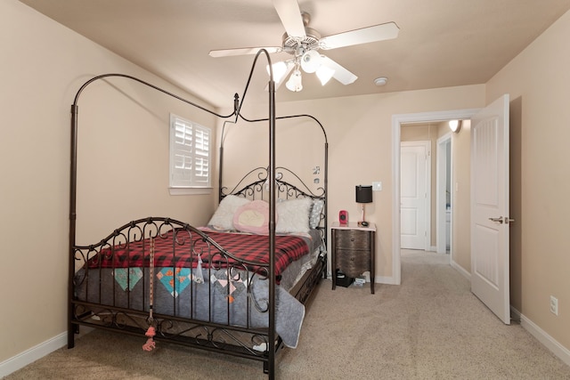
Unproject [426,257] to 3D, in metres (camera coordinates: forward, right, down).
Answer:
(5.05, 2.42, 1.16)

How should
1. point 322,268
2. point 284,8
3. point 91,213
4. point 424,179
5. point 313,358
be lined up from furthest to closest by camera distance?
point 424,179, point 322,268, point 91,213, point 313,358, point 284,8

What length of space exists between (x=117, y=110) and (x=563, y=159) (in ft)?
11.5

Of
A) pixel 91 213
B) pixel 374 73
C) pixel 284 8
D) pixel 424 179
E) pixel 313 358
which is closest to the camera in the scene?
pixel 284 8

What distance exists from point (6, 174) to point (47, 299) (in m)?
0.89

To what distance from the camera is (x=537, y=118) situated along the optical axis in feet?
7.70

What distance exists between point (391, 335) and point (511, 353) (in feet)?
2.62

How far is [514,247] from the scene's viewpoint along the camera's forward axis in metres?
2.69

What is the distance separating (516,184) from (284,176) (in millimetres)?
2498

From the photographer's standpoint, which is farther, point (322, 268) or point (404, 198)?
point (404, 198)

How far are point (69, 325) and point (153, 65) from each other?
2.31 meters

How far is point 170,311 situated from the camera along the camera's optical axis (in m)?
1.92

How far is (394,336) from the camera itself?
2.31 m

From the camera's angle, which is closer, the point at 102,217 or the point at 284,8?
the point at 284,8

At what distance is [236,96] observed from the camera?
2135 mm

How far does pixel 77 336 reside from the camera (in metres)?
2.25

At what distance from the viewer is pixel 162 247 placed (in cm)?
230

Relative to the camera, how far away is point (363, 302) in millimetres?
3025

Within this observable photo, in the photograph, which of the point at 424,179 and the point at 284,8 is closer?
the point at 284,8

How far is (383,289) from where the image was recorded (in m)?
3.41

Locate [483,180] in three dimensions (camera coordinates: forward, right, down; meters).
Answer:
(2.92, 1.97, -0.10)

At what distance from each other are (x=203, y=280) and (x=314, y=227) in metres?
1.92

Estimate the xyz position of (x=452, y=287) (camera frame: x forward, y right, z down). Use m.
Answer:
(3.52, 2.01, 1.16)
